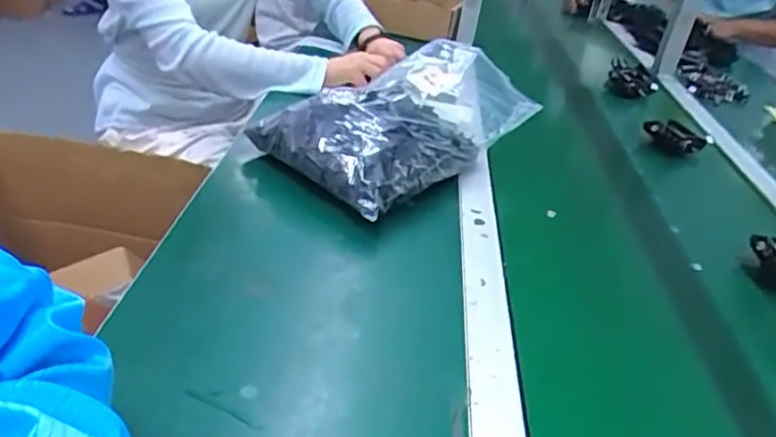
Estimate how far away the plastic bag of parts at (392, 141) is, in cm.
81.0
